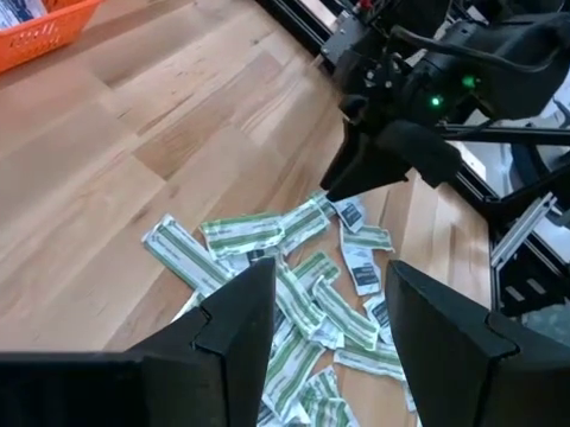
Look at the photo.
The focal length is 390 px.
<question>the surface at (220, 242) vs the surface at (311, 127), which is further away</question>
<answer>surface at (311, 127)</answer>
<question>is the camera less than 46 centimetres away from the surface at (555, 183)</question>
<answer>No</answer>
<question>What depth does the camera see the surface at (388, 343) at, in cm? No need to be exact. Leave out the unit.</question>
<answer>40</answer>
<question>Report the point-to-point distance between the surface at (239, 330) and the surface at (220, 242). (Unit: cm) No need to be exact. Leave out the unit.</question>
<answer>28</answer>
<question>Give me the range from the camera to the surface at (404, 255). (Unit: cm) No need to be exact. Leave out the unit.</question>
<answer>49</answer>
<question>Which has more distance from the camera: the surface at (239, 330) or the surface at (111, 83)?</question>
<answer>surface at (111, 83)</answer>
